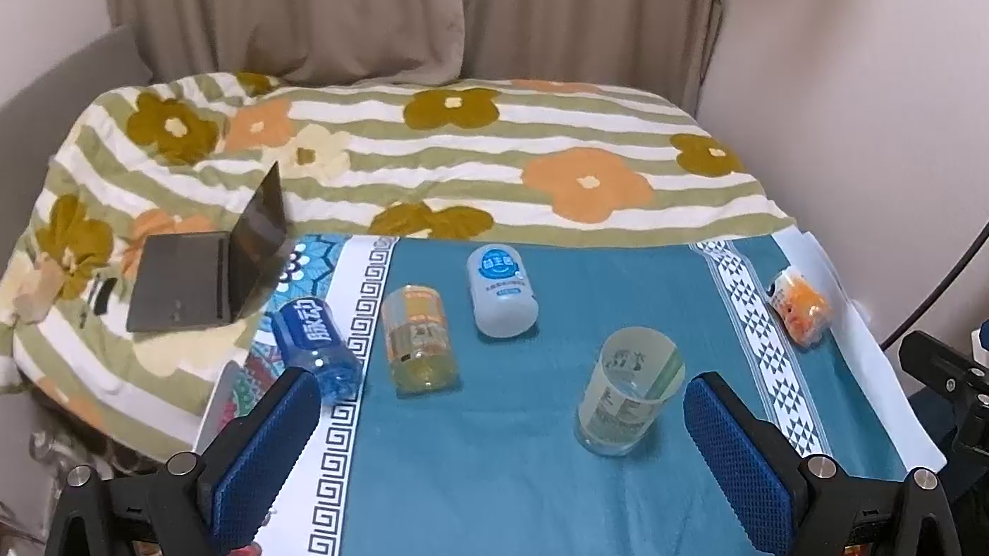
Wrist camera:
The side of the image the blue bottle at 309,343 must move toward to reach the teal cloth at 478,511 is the right.
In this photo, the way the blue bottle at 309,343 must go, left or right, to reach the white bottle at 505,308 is right.
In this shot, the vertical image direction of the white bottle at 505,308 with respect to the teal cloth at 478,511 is up.
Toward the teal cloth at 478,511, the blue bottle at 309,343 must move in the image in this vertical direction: down.
